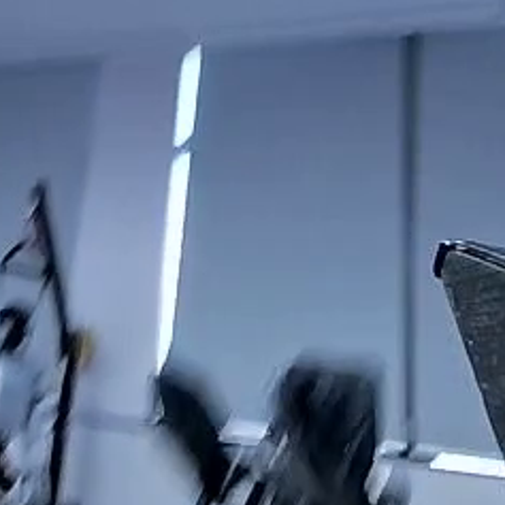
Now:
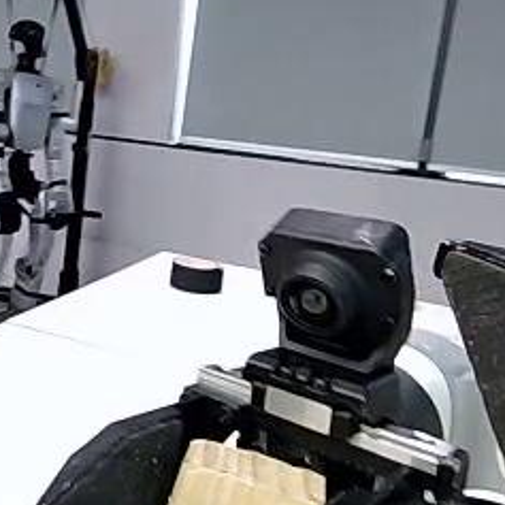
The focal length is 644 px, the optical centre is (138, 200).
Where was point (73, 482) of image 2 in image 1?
out of view
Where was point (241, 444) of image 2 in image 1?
out of view
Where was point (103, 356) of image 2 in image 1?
out of view
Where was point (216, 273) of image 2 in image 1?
out of view
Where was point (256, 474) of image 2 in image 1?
out of view
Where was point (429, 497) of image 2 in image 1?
out of view
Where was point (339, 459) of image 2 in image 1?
out of view
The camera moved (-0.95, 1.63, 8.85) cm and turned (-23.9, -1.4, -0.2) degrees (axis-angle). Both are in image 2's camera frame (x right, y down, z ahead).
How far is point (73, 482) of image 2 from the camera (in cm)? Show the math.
Same point in image 1: out of view, so can't triangulate
Estimated depth ≈ 16.8 cm
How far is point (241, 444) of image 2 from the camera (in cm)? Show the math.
Same point in image 1: out of view, so can't triangulate
Estimated depth ≈ 20.1 cm
